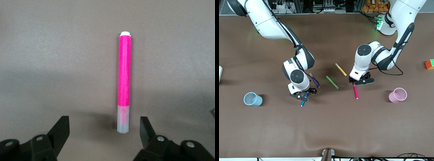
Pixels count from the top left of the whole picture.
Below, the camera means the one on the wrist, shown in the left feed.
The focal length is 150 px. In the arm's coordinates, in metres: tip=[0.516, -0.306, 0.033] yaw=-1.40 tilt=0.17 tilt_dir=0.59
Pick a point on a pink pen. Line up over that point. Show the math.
Pink pen: at (123, 83)
Where the gripper would land: (107, 119)
Offset right in the picture ≈ 0.023 m
Offset up in the picture ≈ 0.049 m
Picture right, in the arm's axes = (cos(yaw), sin(yaw)) = (cos(-1.40), sin(-1.40)) = (0.170, -0.985)
Picture up, in the arm's axes = (-sin(yaw), cos(yaw)) = (0.985, 0.170)
Move = offset right × picture right + offset up × picture up = 0.023 × (0.170, -0.985) + 0.049 × (0.985, 0.170) = (0.052, -0.014) m
Target = tip + move = (0.516, -0.306) + (0.052, -0.014) = (0.568, -0.320) m
Distance to move = √(0.052² + (-0.014)²) = 0.054 m
Lined up to begin with (within 0.02 m)? 0.054 ≥ 0.02, so no
